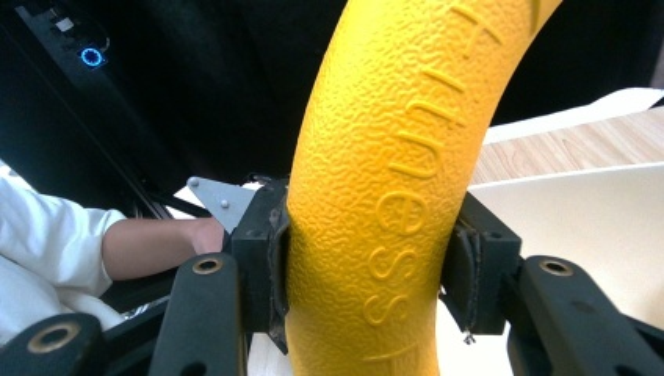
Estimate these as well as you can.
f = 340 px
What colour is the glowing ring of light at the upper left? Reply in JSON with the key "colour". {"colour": "blue"}
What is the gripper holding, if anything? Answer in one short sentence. It is holding a thick, curved yellow object with a bumpy surface and raised lettering.
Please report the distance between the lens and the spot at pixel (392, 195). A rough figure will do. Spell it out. Seven centimetres.
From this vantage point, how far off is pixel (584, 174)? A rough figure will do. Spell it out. Twenty centimetres.
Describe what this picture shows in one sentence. A black gripper grasps a curved, textured yellow object close to the camera, with a person's arm in a white sleeve on the left, a dark background, and pale and wood-grain surfaces on the right.
